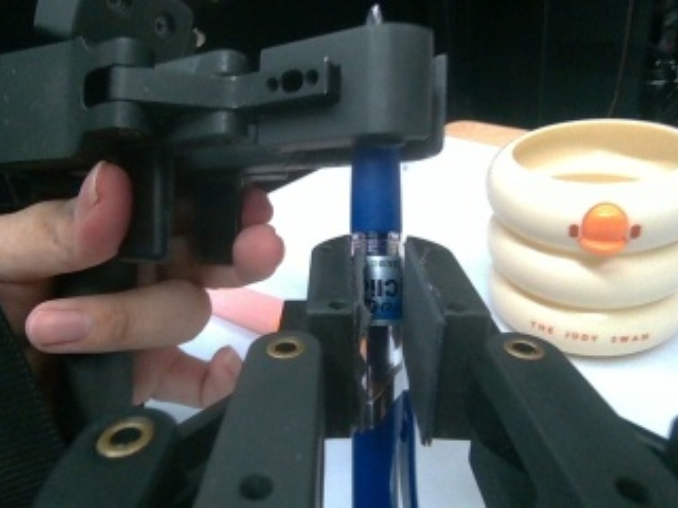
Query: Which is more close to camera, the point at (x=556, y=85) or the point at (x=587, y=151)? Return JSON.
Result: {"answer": "point at (x=587, y=151)"}
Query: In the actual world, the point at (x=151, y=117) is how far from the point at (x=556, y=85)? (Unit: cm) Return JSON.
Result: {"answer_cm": 152.9}
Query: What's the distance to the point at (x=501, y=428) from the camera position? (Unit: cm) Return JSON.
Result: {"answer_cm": 6.8}
